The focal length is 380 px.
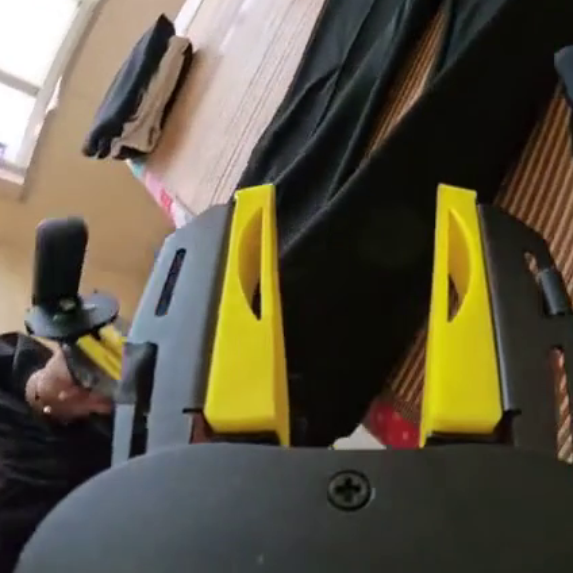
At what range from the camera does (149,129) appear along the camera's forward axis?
0.871m

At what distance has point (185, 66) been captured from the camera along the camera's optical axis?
0.887m

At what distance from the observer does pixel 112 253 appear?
196.3 centimetres

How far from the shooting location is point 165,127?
2.929 ft

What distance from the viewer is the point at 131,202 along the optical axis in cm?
186.9

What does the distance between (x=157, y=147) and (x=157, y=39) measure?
28.0 centimetres

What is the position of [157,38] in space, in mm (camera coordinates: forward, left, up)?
(798, 355, 602)

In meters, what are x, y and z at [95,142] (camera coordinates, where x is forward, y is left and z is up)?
(0.906, 0.528, 0.356)

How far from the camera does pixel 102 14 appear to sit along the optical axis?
1.329m

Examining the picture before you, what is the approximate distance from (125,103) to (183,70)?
0.644 ft

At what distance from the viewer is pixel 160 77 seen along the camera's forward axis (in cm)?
83.1

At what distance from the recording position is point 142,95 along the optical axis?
2.705 feet

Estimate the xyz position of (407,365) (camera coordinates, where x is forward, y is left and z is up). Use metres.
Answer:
(0.284, -0.091, -0.064)

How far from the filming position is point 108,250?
6.377 feet
